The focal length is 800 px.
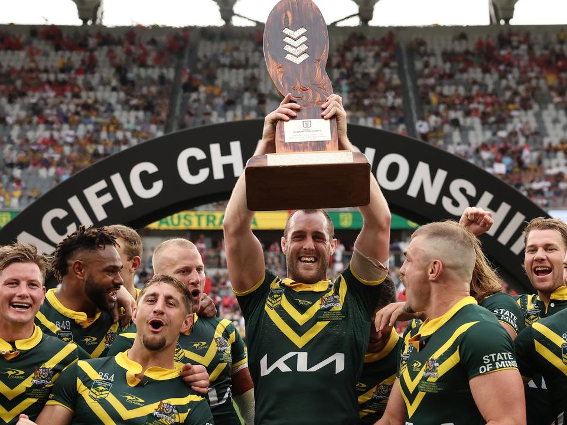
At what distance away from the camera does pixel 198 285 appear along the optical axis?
4.76 metres

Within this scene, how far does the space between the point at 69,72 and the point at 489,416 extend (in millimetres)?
27507

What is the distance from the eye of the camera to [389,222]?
158 inches

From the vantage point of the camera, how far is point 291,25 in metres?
3.76

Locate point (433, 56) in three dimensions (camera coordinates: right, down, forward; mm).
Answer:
(5634, -5835, 29710)

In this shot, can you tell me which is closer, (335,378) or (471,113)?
(335,378)

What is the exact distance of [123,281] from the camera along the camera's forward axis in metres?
5.07

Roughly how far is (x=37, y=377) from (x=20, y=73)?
2619 centimetres

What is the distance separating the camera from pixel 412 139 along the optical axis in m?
5.83

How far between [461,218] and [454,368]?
4.72ft

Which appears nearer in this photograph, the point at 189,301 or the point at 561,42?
the point at 189,301

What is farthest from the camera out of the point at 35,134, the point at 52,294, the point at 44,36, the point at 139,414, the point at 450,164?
the point at 44,36

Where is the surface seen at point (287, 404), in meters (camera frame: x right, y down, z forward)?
(0.02, 0.93, 3.86)

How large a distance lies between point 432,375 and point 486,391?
29 centimetres

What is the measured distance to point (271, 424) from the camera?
12.6 ft

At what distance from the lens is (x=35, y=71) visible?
28.3m

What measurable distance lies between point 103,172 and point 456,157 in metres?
2.60

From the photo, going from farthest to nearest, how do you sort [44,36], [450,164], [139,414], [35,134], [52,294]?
[44,36] > [35,134] > [450,164] > [52,294] > [139,414]

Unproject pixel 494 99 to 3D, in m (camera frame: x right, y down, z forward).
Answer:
(7.28, -3.90, 27.25)

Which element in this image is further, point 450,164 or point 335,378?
point 450,164

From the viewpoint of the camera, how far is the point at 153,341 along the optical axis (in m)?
3.79

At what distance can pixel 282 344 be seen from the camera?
13.0ft

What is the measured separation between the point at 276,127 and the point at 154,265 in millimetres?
1622
